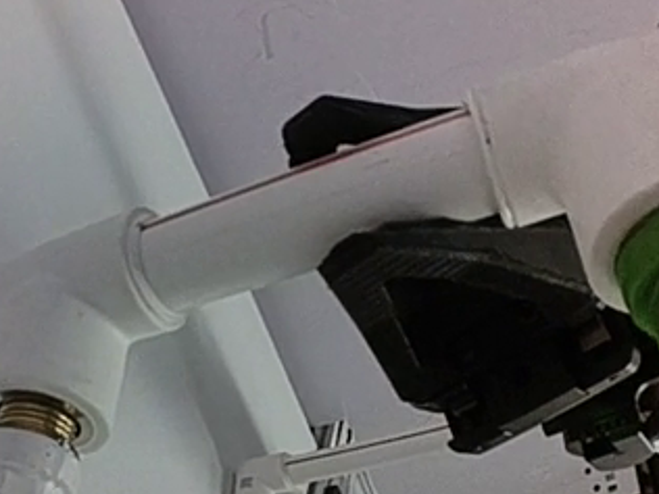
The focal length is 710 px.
How far apart are point column 616, row 259 and point column 96, row 440 in real space, point to point? (Unit: centimeters) Round it. Just the number. 12
How far away does point column 443, row 65 sit from the point where this was shot? (Unit: centimeters) Round it. Just the number. 67
What's the depth of point column 391, row 261 in this frame? (Unit: centimeters) Round it. Just the number. 15
I'd like the distance from the camera to point column 578, row 280. (Unit: centimeters) Round it. Just the number. 17
